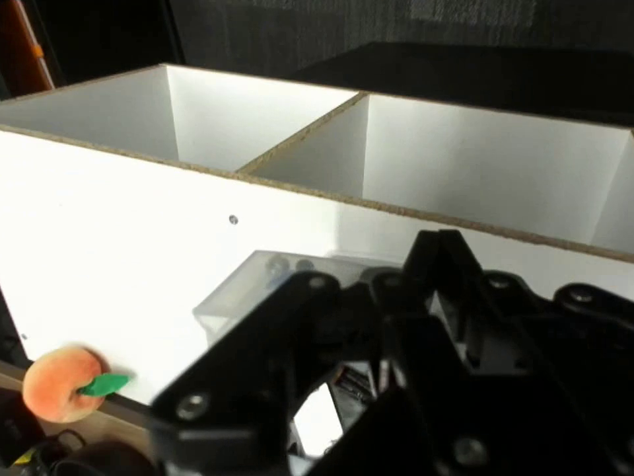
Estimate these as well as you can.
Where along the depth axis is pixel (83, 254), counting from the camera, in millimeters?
Approximately 463 millimeters
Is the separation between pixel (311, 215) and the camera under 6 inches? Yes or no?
No
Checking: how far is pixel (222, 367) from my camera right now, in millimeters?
Approximately 94 millimeters
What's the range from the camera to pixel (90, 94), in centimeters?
Approximately 57.1 centimeters
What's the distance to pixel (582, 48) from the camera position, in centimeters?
Approximately 88.6 centimeters
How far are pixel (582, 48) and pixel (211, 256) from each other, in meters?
Approximately 0.849 meters
